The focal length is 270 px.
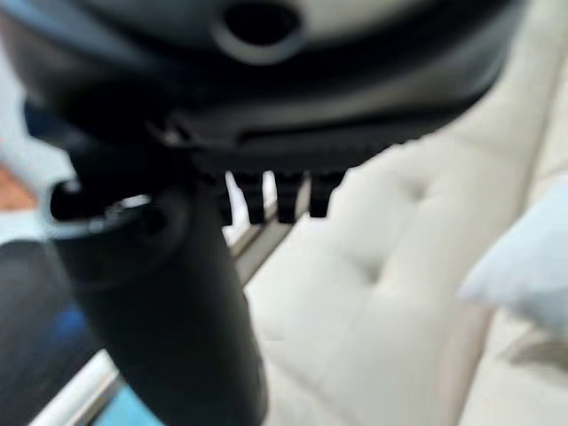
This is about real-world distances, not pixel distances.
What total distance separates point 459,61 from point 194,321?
8.9cm

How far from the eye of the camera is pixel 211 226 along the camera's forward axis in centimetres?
7.8

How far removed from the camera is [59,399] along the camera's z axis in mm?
373

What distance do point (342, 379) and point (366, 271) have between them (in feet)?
0.541

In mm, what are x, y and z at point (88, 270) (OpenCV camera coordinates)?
(-47, 12, 65)

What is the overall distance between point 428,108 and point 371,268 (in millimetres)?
418

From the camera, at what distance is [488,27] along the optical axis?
47 mm

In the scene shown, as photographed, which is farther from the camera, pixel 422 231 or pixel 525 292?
pixel 422 231

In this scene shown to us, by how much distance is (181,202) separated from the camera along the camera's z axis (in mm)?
69

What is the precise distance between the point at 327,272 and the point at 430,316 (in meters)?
0.159

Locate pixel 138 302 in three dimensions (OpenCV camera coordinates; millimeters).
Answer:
(-39, 21, 72)

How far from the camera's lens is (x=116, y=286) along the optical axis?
0.068 meters

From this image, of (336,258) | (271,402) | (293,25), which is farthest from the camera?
(336,258)

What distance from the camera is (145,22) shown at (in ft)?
0.142

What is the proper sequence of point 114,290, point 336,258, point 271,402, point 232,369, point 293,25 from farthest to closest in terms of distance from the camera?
point 336,258 > point 271,402 > point 232,369 > point 114,290 > point 293,25

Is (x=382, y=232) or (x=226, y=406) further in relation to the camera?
(x=382, y=232)

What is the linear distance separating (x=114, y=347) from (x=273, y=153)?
0.231 feet

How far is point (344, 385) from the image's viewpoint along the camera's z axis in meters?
0.355

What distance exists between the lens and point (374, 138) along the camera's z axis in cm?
6.3

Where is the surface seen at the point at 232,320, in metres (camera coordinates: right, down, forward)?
(-0.017, 0.033, 0.089)

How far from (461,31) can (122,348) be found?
108mm

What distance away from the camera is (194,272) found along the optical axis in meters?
0.075
